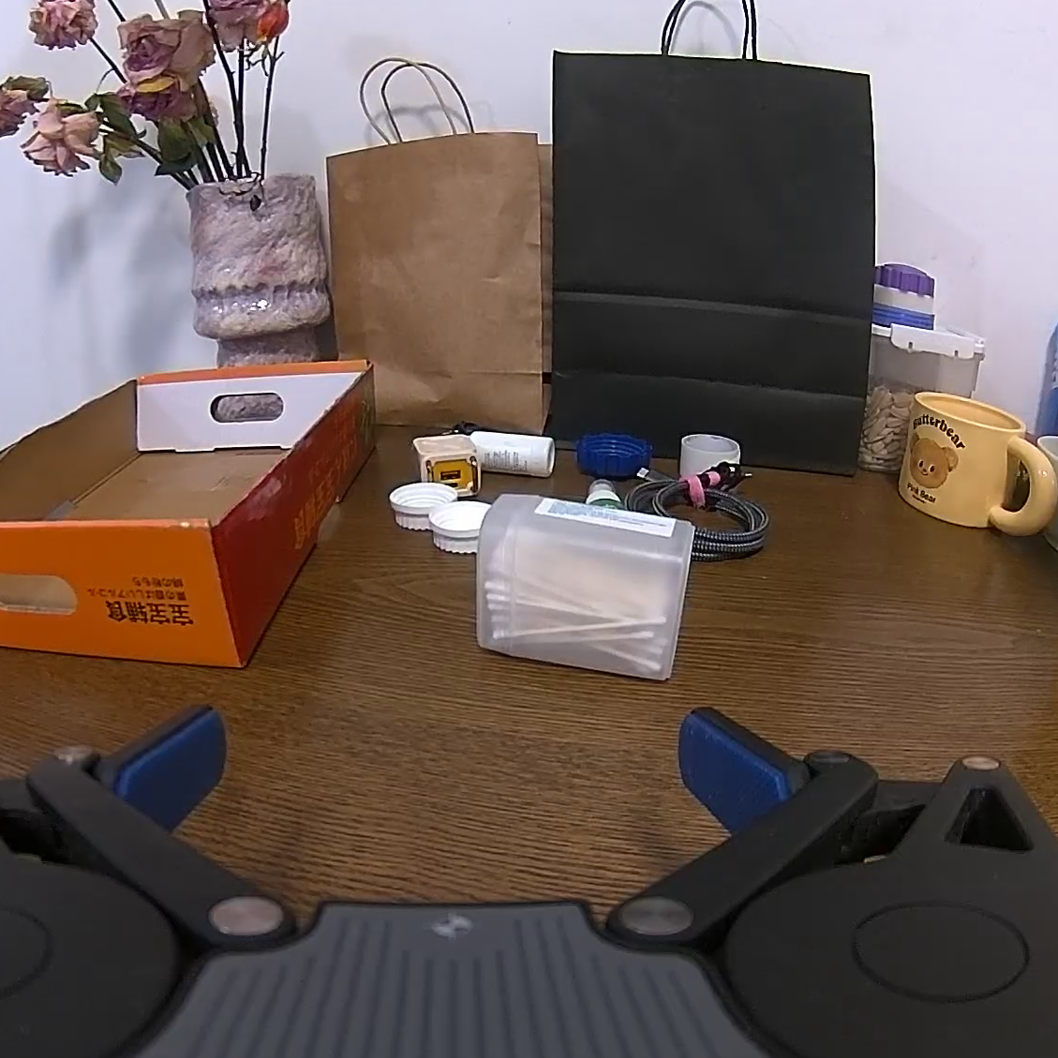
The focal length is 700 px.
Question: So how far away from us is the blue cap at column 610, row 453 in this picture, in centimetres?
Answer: Close to 50.6 cm.

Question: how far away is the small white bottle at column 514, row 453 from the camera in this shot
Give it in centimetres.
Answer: Roughly 49.2 cm from the viewpoint.

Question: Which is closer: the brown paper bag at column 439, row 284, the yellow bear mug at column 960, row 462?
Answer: The yellow bear mug, it seems.

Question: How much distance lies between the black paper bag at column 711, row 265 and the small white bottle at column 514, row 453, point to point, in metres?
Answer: Somewhere around 0.211 m.

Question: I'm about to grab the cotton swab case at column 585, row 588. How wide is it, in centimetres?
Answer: My estimate is 8.5 cm.

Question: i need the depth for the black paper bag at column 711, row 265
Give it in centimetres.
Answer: The black paper bag at column 711, row 265 sits about 47.1 cm away.

